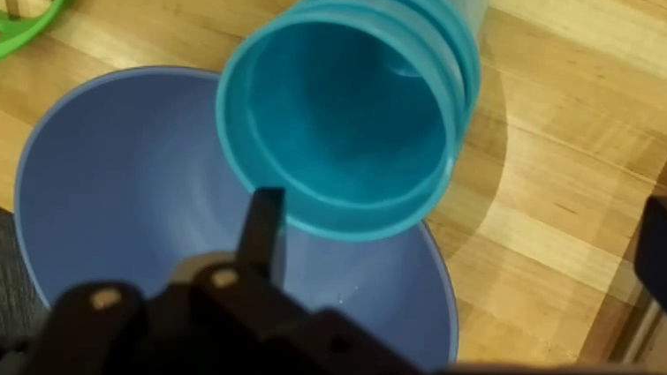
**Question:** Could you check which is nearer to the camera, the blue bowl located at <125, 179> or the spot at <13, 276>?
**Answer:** The blue bowl located at <125, 179> is closest.

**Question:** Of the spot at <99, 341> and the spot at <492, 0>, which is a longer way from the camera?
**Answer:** Looks like the spot at <492, 0>.

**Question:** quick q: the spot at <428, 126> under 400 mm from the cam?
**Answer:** yes

